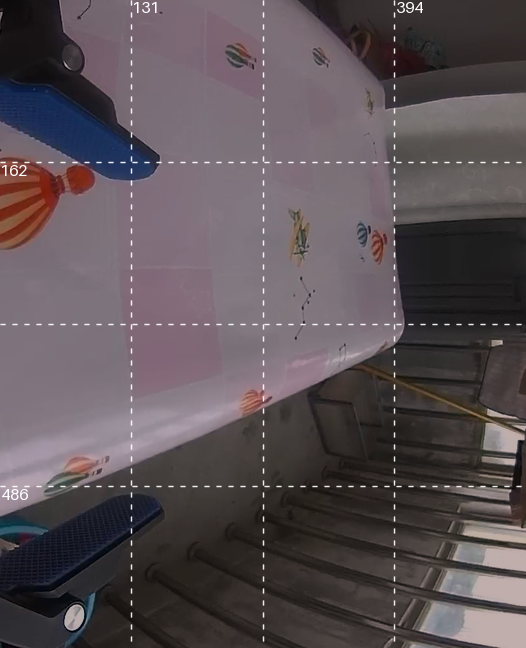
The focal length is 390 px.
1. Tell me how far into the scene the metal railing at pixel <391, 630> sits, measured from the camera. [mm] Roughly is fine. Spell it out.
Five hundred fifty-six millimetres.
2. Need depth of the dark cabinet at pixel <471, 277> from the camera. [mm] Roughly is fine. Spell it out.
Nine hundred fifty-three millimetres.
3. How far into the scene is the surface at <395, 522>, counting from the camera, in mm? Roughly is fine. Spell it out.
One thousand fourteen millimetres.
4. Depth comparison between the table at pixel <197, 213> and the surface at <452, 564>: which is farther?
The surface at <452, 564>.
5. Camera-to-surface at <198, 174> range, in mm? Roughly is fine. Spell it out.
Three hundred thirteen millimetres.
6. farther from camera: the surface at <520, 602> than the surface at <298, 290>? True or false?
True.
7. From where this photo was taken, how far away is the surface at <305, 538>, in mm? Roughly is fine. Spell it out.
One thousand thirty-six millimetres.
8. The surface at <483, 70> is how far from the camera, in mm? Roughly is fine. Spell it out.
Seven hundred eighty-five millimetres.
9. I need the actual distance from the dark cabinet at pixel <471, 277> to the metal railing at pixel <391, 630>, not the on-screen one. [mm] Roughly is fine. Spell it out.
Eight hundred eighty-two millimetres.
